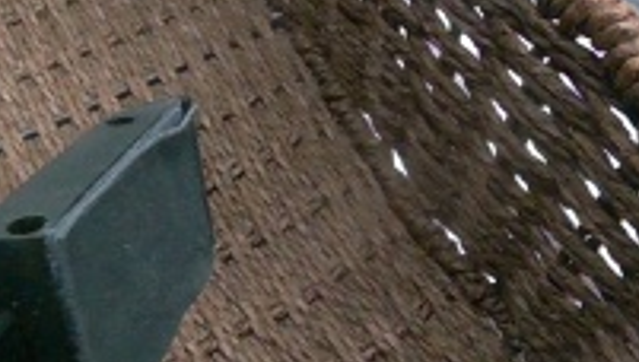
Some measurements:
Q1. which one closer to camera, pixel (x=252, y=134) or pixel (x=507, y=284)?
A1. pixel (x=507, y=284)

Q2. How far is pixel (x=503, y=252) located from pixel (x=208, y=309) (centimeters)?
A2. 8.9 cm

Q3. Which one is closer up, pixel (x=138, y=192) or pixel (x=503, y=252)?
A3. pixel (x=138, y=192)

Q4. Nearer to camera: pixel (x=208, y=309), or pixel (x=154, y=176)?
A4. pixel (x=154, y=176)

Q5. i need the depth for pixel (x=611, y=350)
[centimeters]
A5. 15.8 cm

